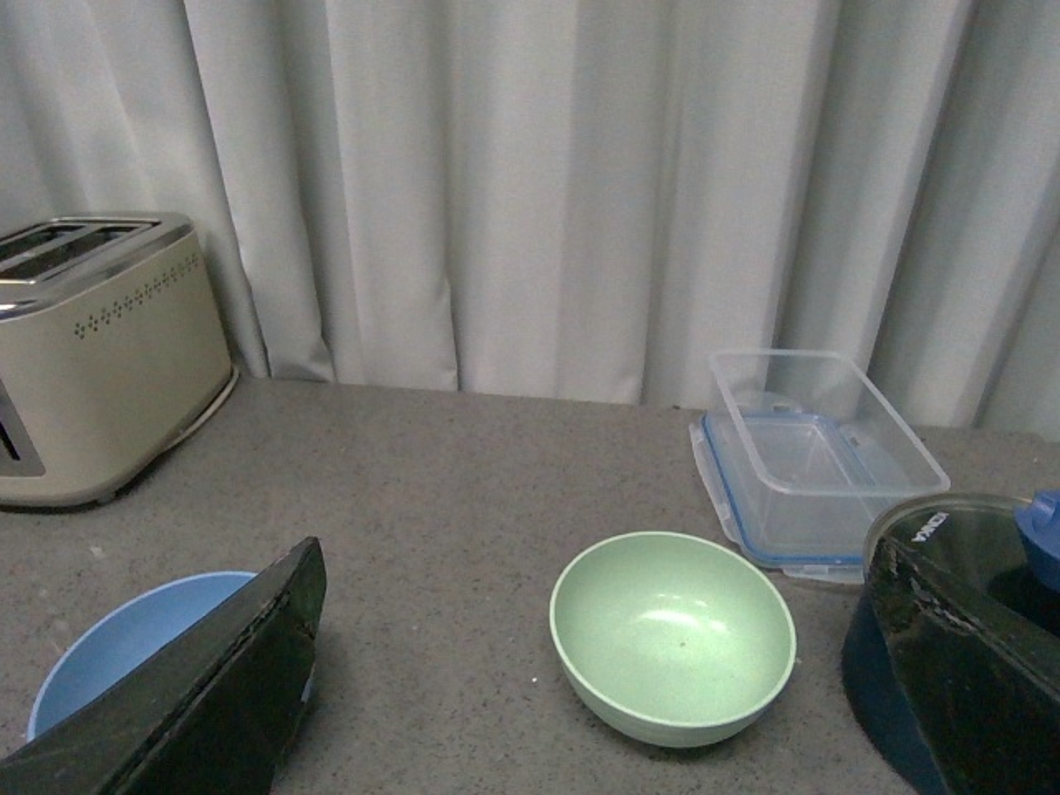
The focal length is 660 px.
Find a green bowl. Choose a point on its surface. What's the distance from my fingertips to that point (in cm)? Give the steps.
Where the fingertips would meet: pixel (582, 553), depth ≈ 10.0 cm
Green bowl: pixel (671, 633), depth ≈ 41.6 cm
Ahead = object depth - fingertip depth = 41.6 - 10.0 = 31.6 cm
Right of the fingertips ≈ 8.2 cm
Down from the fingertips ≈ 12.2 cm
Distance = sqrt(ahead^2 + right^2 + down^2) = sqrt(31.6^2 + 8.2^2 + 12.2^2) = 34.9 cm
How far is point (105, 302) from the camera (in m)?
0.523
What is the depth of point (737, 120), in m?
0.545
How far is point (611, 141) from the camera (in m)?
0.557
